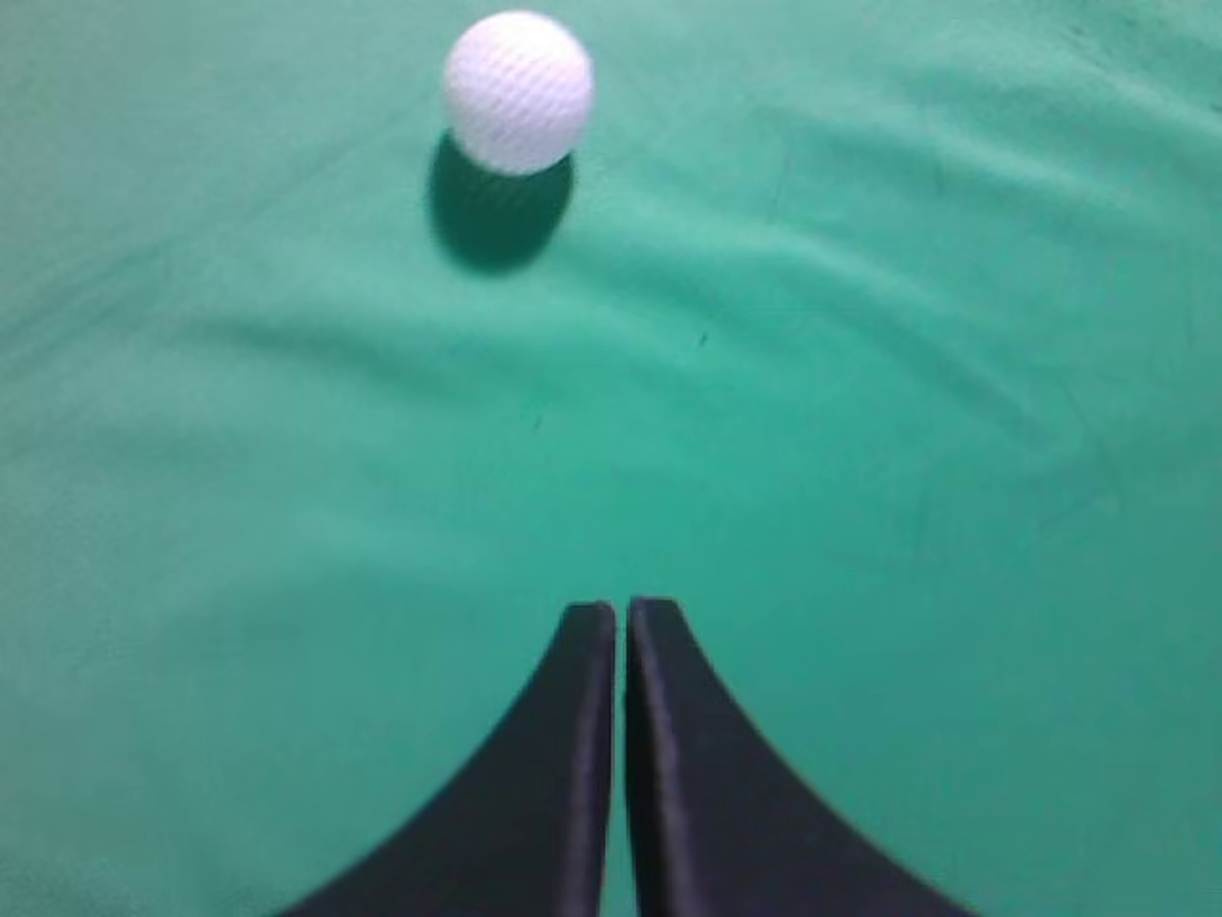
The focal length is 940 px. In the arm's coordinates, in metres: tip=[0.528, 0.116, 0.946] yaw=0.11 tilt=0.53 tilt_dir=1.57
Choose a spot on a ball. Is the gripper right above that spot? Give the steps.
Ball: at (520, 75)
Going straight down, the gripper lands at: (587, 619)
Error right in the image ≈ -0.019 m
Error up in the image ≈ 0.134 m
Image right, in the arm's axes = (cos(yaw), sin(yaw)) = (cos(0.11), sin(0.11)) = (0.994, 0.110)
Image up, in the arm's axes = (-sin(yaw), cos(yaw)) = (-0.110, 0.994)
Move = error right · image right + error up · image up = -0.019 · (0.994, 0.110) + 0.134 · (-0.110, 0.994) = (-0.034, 0.131) m
Goal = tip + move = (0.528, 0.116) + (-0.034, 0.131) = (0.494, 0.247) m
Length of the move = √((-0.034)² + 0.131²) = 0.135 m
Lined up (within 0.02 m)? 0.135 ≥ 0.02, so no
